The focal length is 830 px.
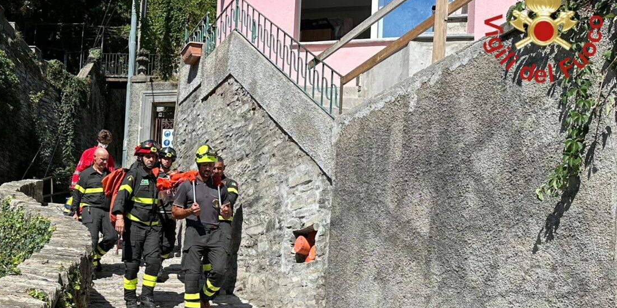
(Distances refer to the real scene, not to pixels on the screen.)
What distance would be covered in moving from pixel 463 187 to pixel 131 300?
3914 mm

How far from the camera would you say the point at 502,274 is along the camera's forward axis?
5.55 m

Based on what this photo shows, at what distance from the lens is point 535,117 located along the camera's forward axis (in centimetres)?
545

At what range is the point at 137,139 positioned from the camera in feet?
64.0

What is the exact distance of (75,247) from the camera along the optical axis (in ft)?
22.4

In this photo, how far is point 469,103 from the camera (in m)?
6.11

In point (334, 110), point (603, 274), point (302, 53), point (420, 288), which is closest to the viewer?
point (603, 274)

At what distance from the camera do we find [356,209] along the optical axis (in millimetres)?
7690

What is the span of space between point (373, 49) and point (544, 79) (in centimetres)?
659

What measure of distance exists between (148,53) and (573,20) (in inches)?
789

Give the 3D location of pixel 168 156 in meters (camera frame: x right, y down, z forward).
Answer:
(-1.65, 0.03, 9.78)

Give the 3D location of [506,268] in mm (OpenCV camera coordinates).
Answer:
(1321, 763, 5520)

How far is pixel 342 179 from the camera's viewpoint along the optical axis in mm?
7983

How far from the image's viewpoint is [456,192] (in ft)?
20.3

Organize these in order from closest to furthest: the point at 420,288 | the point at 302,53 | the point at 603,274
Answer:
the point at 603,274 → the point at 420,288 → the point at 302,53

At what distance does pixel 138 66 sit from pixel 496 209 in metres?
17.5

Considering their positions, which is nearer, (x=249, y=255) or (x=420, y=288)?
(x=420, y=288)

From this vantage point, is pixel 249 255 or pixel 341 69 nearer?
pixel 249 255

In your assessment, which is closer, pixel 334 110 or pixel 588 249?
pixel 588 249

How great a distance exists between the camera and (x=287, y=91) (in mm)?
9407

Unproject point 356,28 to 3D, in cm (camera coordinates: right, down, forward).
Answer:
(47, -123, 811)

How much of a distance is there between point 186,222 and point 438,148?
3.29 metres

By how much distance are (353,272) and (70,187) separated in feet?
16.1
